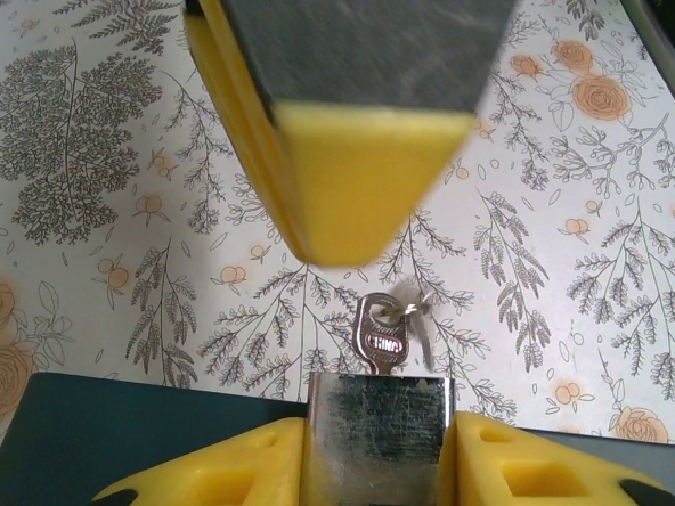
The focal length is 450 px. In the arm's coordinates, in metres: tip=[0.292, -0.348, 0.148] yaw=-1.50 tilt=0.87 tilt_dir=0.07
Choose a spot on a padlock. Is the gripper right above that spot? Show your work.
Padlock: at (376, 439)
Where the gripper would land: (377, 436)
Gap right in the picture ≈ 0.000 m
Gap up in the picture ≈ -0.001 m
Picture right, in the arm's axes = (cos(yaw), sin(yaw)) = (cos(-1.50), sin(-1.50)) = (0.071, -0.997)
Picture up, in the arm's axes = (-sin(yaw), cos(yaw)) = (0.997, 0.071)
Move = gap right × picture right + gap up × picture up = 0.000 × (0.071, -0.997) + (-0.001) × (0.997, 0.071) = (-0.001, 0.000) m
Goal = tip + move = (0.292, -0.348) + (-0.001, 0.000) = (0.291, -0.348) m
Distance to move = √((-0.001)² + 0.000²) = 0.001 m
Lined up (within 0.02 m)? 0.001 < 0.02, so yes
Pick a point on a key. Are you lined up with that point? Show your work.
Key: at (382, 339)
Where the gripper would land: (377, 436)
Gap right in the picture ≈ 0.001 m
Gap up in the picture ≈ 0.020 m
Picture right, in the arm's axes = (cos(yaw), sin(yaw)) = (cos(-1.50), sin(-1.50)) = (0.071, -0.997)
Picture up, in the arm's axes = (-sin(yaw), cos(yaw)) = (0.997, 0.071)
Move = gap right × picture right + gap up × picture up = 0.001 × (0.071, -0.997) + 0.020 × (0.997, 0.071) = (0.020, 0.000) m
Goal = tip + move = (0.292, -0.348) + (0.020, 0.000) = (0.312, -0.348) m
Distance to move = √(0.020² + 0.000²) = 0.02000 m
Lined up (within 0.02 m)? 0.02000 ≥ 0.02, so no
